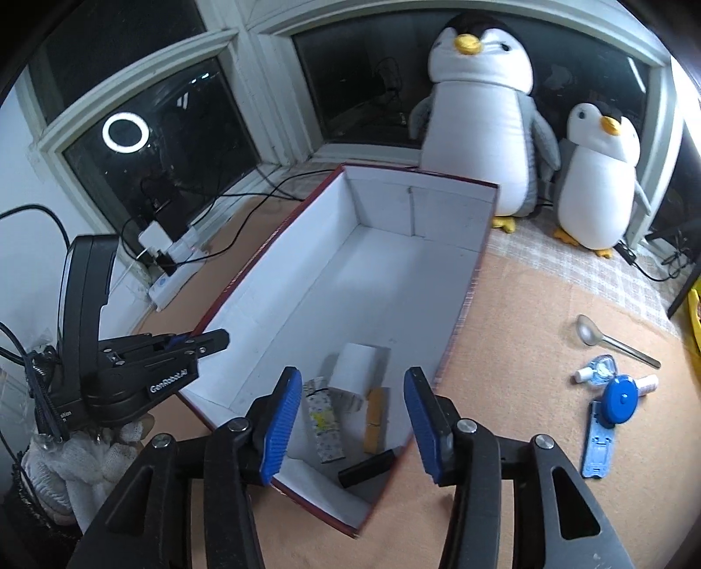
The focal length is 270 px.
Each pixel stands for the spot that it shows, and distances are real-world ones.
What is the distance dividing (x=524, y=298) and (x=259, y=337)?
0.297 metres

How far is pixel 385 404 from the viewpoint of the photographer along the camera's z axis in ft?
0.758

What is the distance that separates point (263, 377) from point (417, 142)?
18.90 inches

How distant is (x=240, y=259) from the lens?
1.320 feet

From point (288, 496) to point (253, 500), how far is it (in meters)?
0.132

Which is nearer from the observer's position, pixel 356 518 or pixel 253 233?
pixel 356 518

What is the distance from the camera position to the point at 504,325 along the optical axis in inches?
9.89

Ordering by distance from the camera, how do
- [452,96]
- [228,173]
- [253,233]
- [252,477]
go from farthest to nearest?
[228,173], [253,233], [452,96], [252,477]

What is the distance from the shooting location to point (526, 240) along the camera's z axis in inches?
12.17

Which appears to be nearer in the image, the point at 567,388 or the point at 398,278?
the point at 567,388

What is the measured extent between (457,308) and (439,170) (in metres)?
0.189

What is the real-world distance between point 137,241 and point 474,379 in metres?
0.530

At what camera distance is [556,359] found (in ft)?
0.706

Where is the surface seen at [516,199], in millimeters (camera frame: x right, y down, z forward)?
(216, -138, 289)

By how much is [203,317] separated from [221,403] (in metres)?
0.101

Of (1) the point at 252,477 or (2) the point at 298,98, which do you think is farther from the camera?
(2) the point at 298,98

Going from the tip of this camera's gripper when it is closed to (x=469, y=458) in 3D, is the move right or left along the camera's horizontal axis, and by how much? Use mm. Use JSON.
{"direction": "right", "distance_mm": 31}

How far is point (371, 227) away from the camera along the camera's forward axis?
0.373 meters

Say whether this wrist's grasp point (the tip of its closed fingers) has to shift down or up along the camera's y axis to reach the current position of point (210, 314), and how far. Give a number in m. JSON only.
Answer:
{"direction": "up", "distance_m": 0.028}

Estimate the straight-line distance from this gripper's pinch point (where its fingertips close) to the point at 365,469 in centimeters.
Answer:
11.9

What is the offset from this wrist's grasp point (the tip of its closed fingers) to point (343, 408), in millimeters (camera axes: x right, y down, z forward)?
(-9, 61, 111)

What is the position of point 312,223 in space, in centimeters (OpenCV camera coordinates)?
(-4.4, -9.0, 29.1)

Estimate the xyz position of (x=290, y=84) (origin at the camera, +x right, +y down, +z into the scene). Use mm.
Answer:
(-126, -454, 410)

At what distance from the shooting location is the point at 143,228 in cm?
34.7

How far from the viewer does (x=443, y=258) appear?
0.317 metres

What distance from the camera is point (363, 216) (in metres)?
0.363

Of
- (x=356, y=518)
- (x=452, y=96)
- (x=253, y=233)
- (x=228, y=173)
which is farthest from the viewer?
(x=228, y=173)
